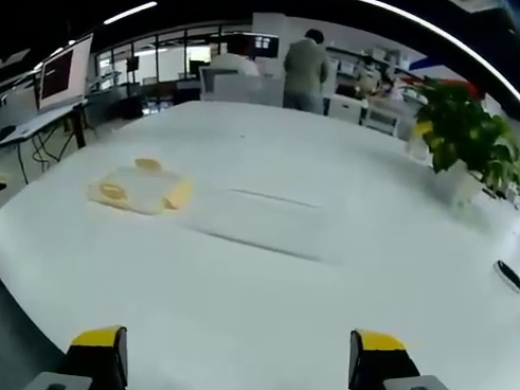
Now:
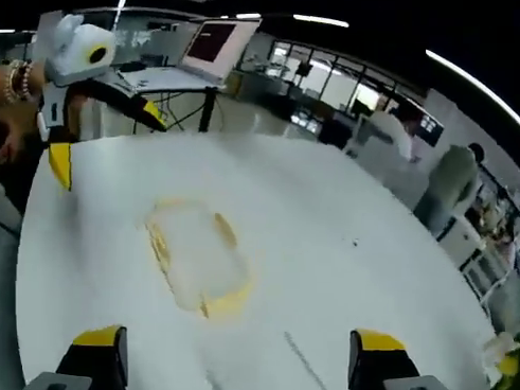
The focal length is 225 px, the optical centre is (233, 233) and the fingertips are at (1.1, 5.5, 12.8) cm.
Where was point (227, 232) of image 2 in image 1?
[151, 166]
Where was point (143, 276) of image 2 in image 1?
[111, 222]
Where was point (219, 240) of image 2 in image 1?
[149, 173]
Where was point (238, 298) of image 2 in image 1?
[186, 187]
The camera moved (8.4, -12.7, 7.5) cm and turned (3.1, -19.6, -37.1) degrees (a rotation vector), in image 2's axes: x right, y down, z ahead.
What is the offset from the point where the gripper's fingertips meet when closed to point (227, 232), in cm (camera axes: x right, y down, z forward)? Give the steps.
Match in image 1: (151, 166)
Lens distortion: too large to triangulate
Estimated depth ~ 33.7 cm
Right of the camera = (x - centre x) * depth / focal length = (227 - 233) * 33.7 / 225 = -0.9 cm
Down from the camera = (y - centre y) * depth / focal length = (232 - 233) * 33.7 / 225 = -0.1 cm
From the fingertips = (right, down, depth) - fingertips = (-0.9, -0.1, 33.7) - (1.1, 5.5, 12.8) = (-2.0, -5.6, 20.9) cm
Between the fingers? no
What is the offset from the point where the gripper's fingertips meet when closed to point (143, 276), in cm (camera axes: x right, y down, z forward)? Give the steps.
Match in image 1: (111, 222)
Lens distortion: too large to triangulate
Estimated depth ~ 26.0 cm
Right of the camera ~ -11.2 cm
Down from the camera ~ 5.3 cm
From the fingertips = (right, down, depth) - fingertips = (-11.2, 5.3, 26.0) - (1.1, 5.5, 12.8) = (-12.3, -0.2, 13.2) cm
Between the fingers? no
